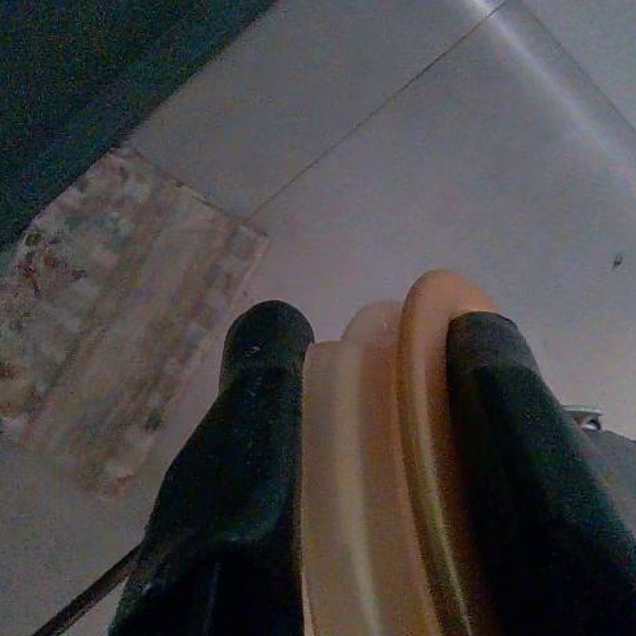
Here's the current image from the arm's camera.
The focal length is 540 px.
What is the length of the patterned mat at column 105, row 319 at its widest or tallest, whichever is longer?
0.423 meters
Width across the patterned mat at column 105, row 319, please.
0.290 meters
